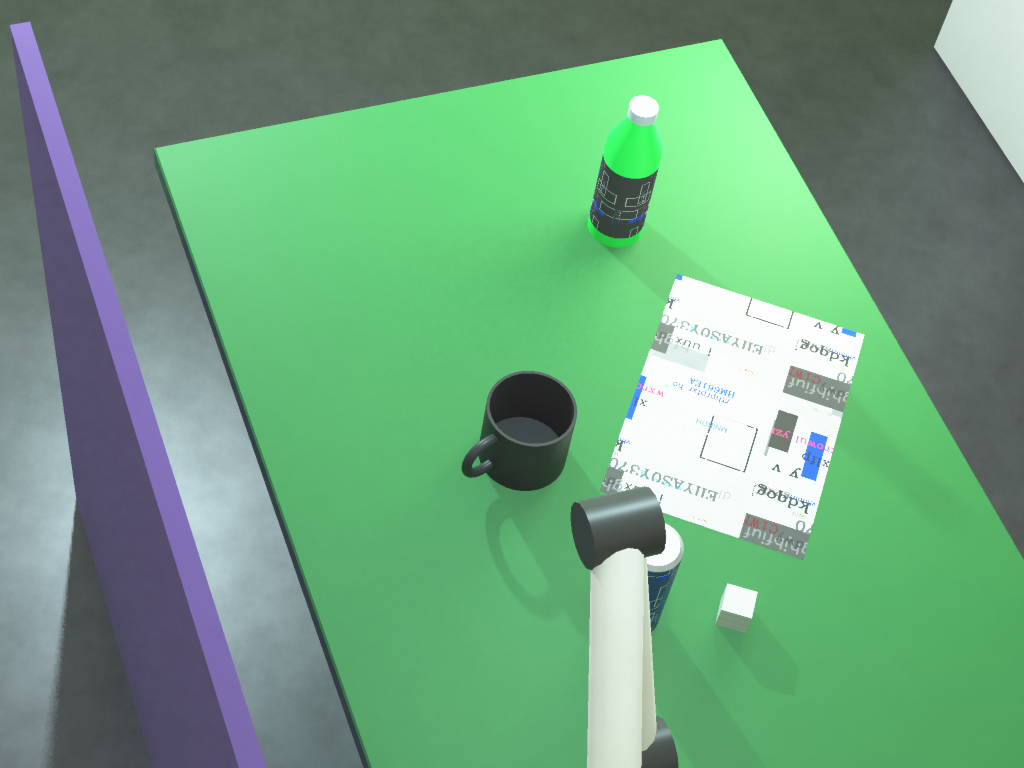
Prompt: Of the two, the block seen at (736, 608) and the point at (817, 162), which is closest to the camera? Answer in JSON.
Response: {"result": "block seen at (736, 608)"}

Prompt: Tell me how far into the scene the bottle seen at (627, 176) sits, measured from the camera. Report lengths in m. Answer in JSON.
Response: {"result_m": 1.97}

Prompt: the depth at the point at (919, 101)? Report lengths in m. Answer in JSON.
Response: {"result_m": 3.22}

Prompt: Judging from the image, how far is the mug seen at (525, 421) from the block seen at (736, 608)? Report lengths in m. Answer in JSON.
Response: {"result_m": 0.29}

